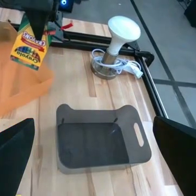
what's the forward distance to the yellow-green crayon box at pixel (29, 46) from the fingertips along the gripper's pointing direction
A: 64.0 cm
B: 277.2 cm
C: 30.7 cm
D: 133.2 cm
C: 30.7 cm
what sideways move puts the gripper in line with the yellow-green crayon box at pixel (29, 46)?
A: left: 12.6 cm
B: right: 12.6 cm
A: left: 12.6 cm
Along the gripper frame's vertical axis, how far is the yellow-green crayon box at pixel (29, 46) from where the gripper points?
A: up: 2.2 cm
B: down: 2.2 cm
A: up: 2.2 cm
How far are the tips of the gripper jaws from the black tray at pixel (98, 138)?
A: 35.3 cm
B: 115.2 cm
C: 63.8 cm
A: 35.3 cm
